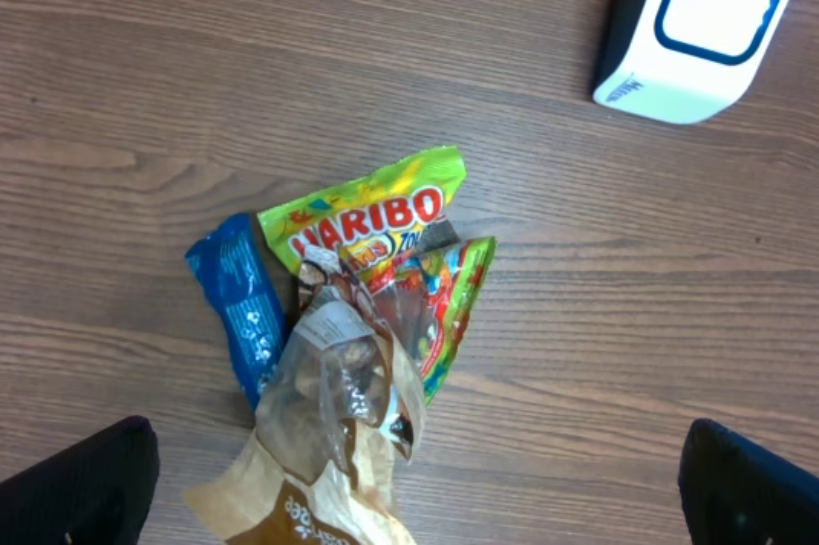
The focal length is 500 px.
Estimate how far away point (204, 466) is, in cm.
35.6
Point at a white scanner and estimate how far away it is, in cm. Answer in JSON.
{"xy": [688, 39], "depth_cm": 31.1}
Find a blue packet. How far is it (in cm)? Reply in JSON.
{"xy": [221, 256], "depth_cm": 30.2}
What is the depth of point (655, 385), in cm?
39.2
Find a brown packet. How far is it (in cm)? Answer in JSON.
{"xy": [343, 404], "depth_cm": 26.2}
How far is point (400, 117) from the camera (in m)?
0.360
